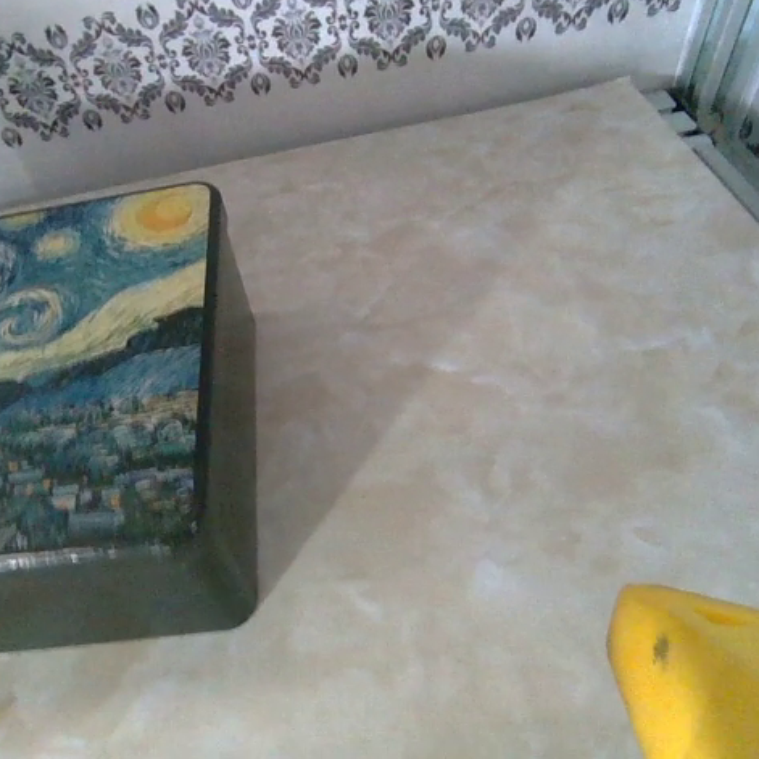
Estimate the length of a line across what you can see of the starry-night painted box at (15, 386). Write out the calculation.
Real size ≈ 18.9 cm
Endpoints: (14, 215), (18, 646)
Size in the image = √((18 - 14)² + (646 - 215)²) = 431 px
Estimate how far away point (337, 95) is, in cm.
44.0
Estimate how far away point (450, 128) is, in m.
0.434
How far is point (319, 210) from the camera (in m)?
0.401
